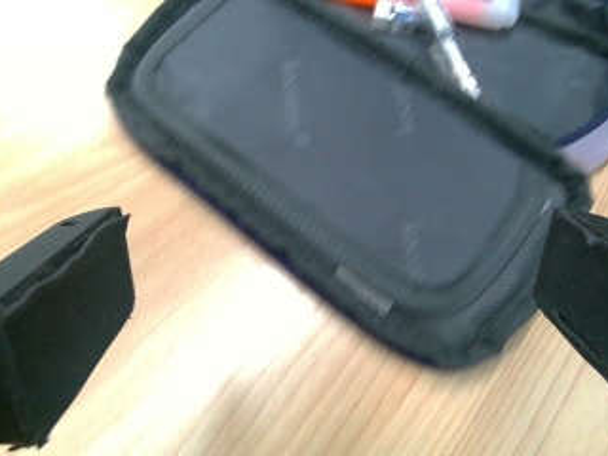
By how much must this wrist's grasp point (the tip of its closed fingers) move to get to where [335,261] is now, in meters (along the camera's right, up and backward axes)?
(0.001, -0.007, -0.051)

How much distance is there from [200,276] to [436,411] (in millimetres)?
106

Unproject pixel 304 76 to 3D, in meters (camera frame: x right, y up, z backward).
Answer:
(0.000, 0.070, -0.190)

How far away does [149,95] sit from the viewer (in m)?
0.195

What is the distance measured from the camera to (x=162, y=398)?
0.149 metres

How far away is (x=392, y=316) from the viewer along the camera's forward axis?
15.6 cm

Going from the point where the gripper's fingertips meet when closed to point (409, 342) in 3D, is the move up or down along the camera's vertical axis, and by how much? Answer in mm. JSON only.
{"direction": "down", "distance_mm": 36}

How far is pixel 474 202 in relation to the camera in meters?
0.164

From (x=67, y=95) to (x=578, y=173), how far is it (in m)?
0.252

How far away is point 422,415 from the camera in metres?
0.149

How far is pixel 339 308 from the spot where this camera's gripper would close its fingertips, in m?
0.061

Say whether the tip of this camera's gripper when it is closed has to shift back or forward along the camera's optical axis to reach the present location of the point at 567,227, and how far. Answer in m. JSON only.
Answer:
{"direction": "back", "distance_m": 0.031}

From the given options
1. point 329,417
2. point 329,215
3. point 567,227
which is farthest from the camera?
point 329,215

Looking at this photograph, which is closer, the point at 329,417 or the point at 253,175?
the point at 329,417

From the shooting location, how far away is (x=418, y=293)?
0.506 feet

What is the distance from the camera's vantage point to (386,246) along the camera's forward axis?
0.536ft

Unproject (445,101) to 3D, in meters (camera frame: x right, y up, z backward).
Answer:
(0.063, 0.056, -0.181)

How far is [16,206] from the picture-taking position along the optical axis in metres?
0.186

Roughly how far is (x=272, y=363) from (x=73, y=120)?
0.164m

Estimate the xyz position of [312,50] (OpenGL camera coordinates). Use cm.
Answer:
(0.4, 8.5, -19.5)

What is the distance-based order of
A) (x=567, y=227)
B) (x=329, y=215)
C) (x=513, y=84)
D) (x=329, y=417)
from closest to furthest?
(x=567, y=227) < (x=329, y=417) < (x=329, y=215) < (x=513, y=84)

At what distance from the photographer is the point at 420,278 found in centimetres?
15.6

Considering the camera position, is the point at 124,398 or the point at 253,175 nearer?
the point at 124,398

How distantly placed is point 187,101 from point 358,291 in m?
0.116

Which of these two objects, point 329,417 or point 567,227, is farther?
point 329,417

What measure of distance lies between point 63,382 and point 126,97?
0.167 m

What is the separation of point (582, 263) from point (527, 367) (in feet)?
0.328
